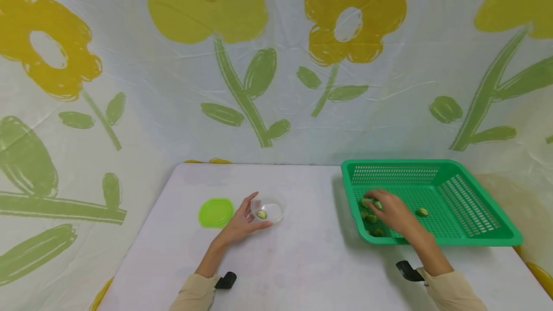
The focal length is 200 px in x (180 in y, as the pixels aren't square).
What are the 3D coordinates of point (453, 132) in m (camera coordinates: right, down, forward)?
(0.527, -0.075, 0.602)

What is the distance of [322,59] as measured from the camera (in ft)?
1.47

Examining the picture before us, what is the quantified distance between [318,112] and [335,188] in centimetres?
28.0

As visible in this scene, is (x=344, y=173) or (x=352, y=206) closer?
(x=352, y=206)

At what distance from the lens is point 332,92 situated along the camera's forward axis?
1.679 feet

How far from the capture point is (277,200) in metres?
0.64

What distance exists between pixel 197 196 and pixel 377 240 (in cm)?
52.3

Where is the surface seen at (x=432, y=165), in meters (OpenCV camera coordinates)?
(0.465, 0.033, 0.602)

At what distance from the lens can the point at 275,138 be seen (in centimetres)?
64.2

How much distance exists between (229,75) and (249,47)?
8.3 cm

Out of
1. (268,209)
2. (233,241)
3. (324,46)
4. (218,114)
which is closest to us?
(324,46)

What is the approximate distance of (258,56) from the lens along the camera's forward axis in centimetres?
45.0

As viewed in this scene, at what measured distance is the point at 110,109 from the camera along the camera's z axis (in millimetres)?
482

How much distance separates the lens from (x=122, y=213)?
0.52 metres

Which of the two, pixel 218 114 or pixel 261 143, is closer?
pixel 218 114

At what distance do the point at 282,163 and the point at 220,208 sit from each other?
10.72 inches

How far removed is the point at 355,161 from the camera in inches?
23.41

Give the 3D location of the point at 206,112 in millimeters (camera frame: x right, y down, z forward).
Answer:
(-189, -131, 553)

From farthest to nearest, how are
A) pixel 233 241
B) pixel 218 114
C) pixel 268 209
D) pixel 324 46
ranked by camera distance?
1. pixel 268 209
2. pixel 218 114
3. pixel 233 241
4. pixel 324 46

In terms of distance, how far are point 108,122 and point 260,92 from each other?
369mm

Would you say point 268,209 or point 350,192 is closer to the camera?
point 350,192

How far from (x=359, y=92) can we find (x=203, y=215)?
1.905 feet

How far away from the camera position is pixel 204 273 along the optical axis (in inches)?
16.89
